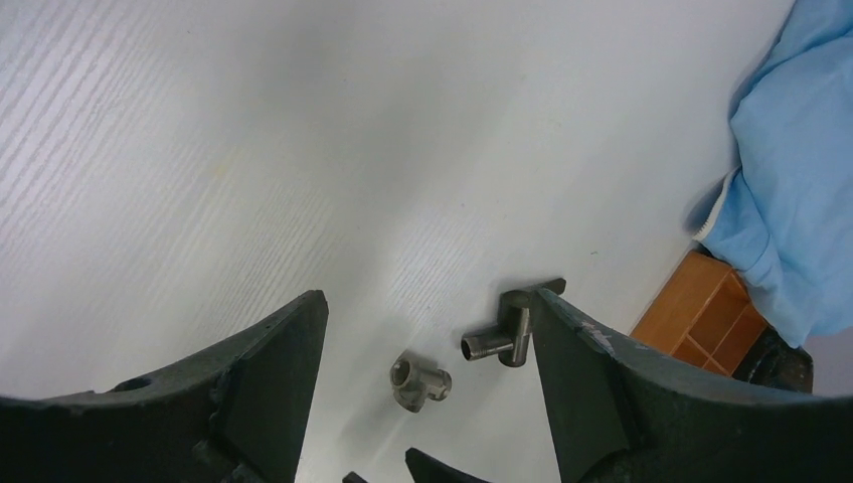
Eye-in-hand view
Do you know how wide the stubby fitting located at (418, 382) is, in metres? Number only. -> 0.050
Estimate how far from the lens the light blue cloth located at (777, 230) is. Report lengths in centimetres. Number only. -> 45.1
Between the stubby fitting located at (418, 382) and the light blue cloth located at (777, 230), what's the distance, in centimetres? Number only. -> 40.7
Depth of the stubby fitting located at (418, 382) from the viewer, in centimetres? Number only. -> 33.9
